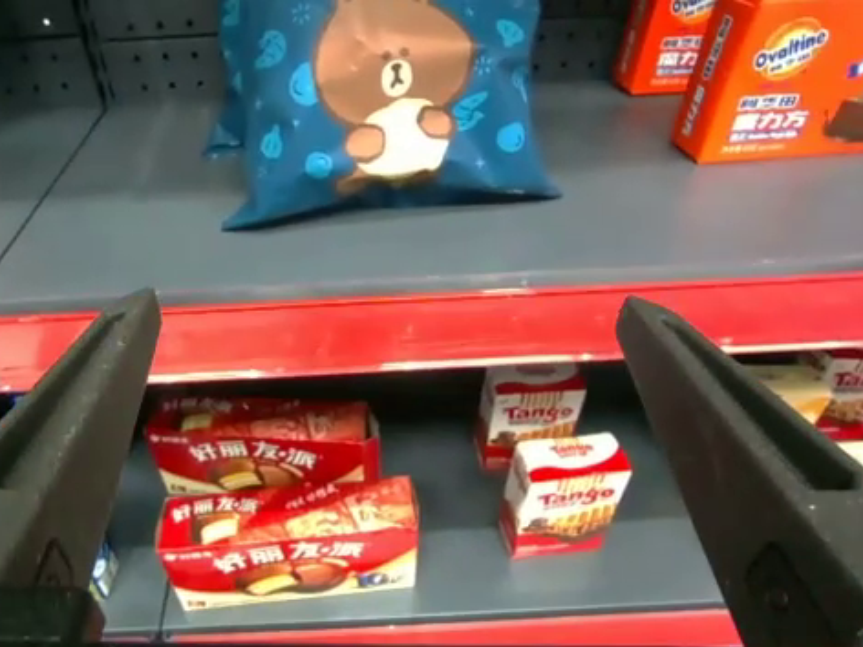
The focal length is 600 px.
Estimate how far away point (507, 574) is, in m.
0.625
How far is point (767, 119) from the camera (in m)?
0.387
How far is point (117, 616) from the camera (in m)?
0.611
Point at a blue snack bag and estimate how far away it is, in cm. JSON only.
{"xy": [386, 112], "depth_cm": 34.2}
